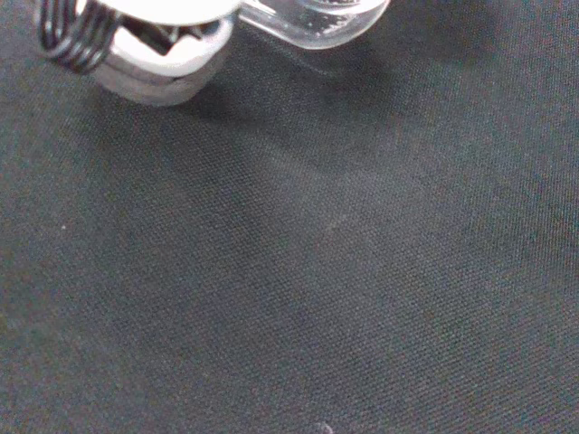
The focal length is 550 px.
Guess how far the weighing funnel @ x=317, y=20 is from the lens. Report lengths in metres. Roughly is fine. The depth is 0.13 m.
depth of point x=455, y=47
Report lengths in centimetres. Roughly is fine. Roughly 14 cm from the viewpoint.
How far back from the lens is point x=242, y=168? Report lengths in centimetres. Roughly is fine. Close to 12 cm.
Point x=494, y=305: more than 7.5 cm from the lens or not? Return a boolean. true
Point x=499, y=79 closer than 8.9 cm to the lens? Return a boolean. false
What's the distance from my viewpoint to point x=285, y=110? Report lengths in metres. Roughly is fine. About 0.13 m.
